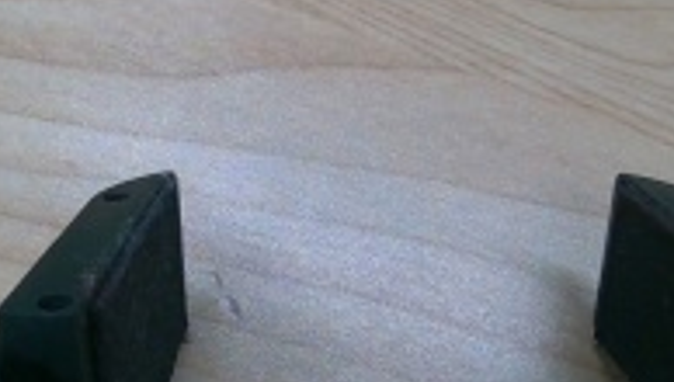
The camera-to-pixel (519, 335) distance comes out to 11.2 centimeters.
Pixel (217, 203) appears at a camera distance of 12.2 centimeters.
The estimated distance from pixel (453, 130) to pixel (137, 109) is 5.4 centimeters.
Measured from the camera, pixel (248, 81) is 13.3 centimeters away.
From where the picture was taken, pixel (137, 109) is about 13.0 centimeters away.
